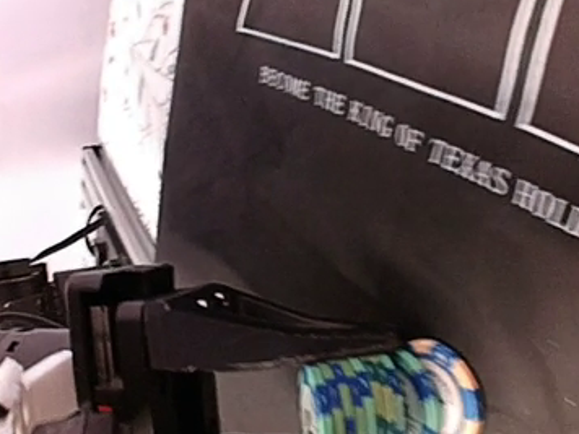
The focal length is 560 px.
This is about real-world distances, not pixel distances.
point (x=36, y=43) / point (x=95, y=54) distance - 0.07 meters
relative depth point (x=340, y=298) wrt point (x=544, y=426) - 0.07 meters
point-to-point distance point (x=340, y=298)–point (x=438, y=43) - 0.10 meters
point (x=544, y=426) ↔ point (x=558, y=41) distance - 0.10 meters
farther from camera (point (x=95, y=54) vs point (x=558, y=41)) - Point (x=95, y=54)
